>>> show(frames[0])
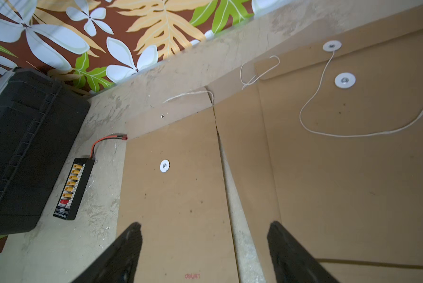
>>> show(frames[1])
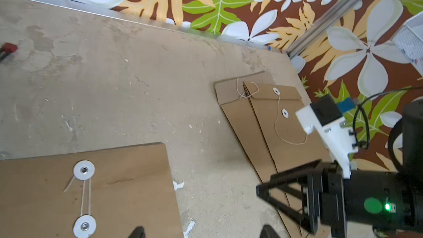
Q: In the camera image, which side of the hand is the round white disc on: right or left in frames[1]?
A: left
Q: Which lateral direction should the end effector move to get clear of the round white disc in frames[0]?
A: left
